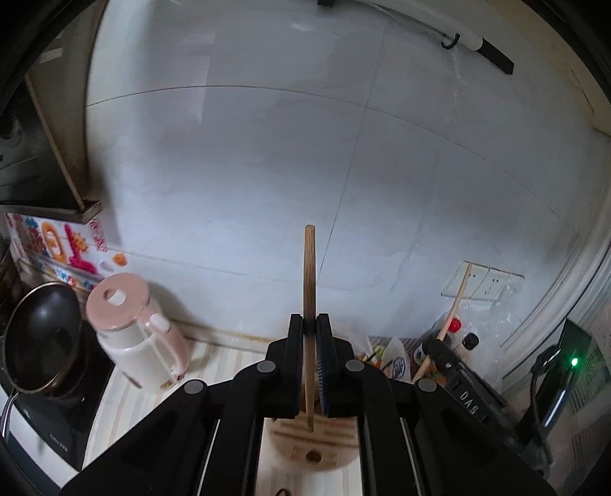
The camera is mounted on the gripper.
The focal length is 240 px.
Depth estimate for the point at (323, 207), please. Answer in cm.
The camera is 32 centimeters from the point at (323, 207).
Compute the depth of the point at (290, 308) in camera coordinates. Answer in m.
The point at (290, 308) sits about 0.45 meters away.
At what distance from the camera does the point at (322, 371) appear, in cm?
I'd say 8 centimeters.
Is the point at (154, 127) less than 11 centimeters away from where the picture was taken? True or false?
False.
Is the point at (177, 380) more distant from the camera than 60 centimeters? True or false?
False.
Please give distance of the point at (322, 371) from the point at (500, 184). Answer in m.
Estimated: 0.41 meters.
